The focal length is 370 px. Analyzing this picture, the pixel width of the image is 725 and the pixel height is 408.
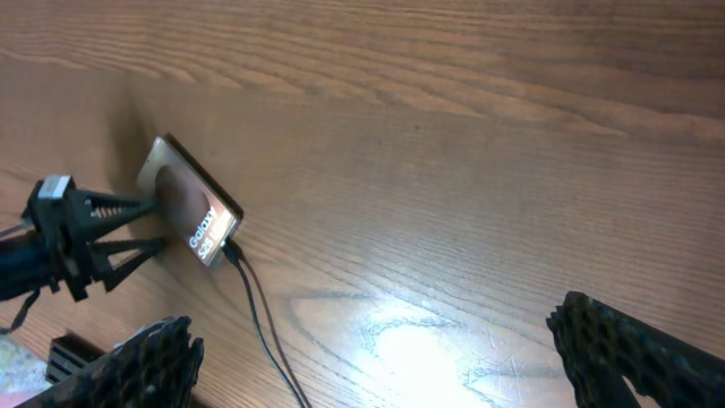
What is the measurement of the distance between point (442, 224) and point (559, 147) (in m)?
0.113

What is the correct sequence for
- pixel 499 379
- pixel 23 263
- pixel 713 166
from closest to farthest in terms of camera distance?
pixel 713 166
pixel 499 379
pixel 23 263

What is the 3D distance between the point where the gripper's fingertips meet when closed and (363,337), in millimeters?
276

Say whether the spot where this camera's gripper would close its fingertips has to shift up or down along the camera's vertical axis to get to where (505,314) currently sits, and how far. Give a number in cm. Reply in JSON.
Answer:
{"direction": "down", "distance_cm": 5.9}

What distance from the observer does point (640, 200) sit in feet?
0.891

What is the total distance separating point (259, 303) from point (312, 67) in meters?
0.259

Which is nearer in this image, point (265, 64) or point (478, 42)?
point (478, 42)

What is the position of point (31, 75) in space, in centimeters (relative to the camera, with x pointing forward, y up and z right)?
(58.5, 20.4, -52.7)

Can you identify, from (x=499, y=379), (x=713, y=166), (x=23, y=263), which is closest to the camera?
(x=713, y=166)

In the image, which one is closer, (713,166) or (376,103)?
(713,166)

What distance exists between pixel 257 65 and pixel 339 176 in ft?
0.541

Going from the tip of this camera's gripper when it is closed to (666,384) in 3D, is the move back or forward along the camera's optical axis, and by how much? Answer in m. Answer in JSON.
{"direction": "back", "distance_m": 0.035}

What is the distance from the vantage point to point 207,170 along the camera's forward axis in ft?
1.431

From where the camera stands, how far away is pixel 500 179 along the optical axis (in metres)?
0.310

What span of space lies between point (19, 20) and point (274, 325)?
670 millimetres

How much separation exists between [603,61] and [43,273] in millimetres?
527

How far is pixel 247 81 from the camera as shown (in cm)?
41.7

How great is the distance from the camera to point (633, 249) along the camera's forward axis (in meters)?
0.272

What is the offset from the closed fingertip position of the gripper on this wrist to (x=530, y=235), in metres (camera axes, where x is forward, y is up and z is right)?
(0.205, 0.008, 0.141)

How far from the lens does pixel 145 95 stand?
48.1 centimetres

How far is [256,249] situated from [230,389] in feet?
0.539

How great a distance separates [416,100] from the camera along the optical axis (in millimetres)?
340

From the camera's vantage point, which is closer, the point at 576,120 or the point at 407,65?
the point at 576,120

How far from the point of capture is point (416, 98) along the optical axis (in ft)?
1.117

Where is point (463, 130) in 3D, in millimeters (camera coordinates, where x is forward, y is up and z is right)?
(323, 63, 92)

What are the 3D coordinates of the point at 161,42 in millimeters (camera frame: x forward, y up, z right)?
(473, 208, -256)

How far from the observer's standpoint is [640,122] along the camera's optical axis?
0.895 ft
